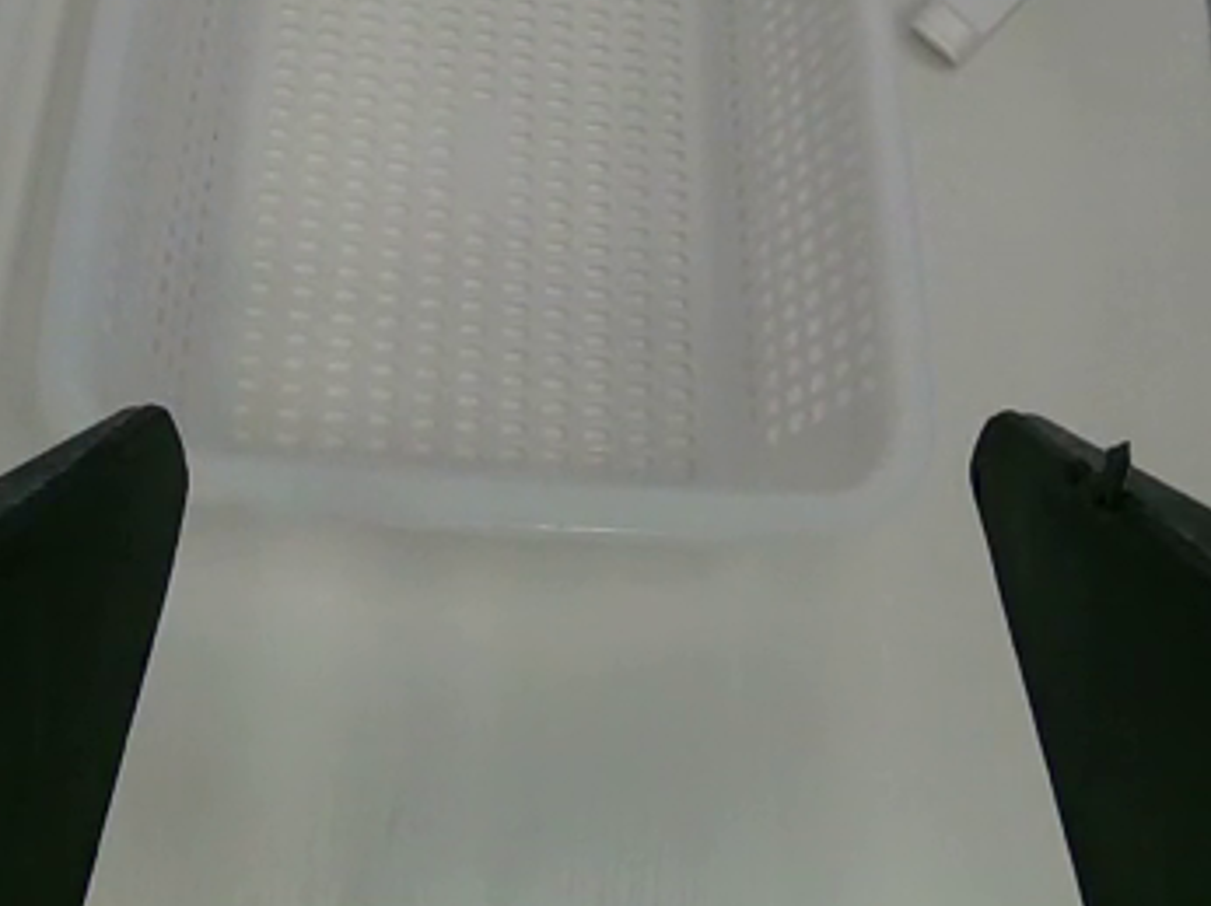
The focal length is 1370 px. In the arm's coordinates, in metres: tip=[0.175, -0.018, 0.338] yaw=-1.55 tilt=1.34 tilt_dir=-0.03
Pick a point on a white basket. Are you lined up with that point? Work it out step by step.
White basket: pixel (488, 180)
Where the gripper would land, going straight down: (369, 773)
Error right in the picture ≈ 0.028 m
Error up in the picture ≈ 0.223 m
Picture right, in the arm's axes = (cos(yaw), sin(yaw)) = (cos(-1.55), sin(-1.55)) = (0.021, -1.000)
Picture up, in the arm's axes = (-sin(yaw), cos(yaw)) = (1.000, 0.021)
Move = error right × picture right + error up × picture up = 0.028 × (0.021, -1.000) + 0.223 × (1.000, 0.021) = (0.224, -0.023) m
New position = tip + move = (0.175, -0.018) + (0.224, -0.023) = (0.399, -0.041) m
Distance to move = √(0.224² + (-0.023)²) = 0.225 m
Lined up (within 0.02 m)? 0.225 ≥ 0.02, so no
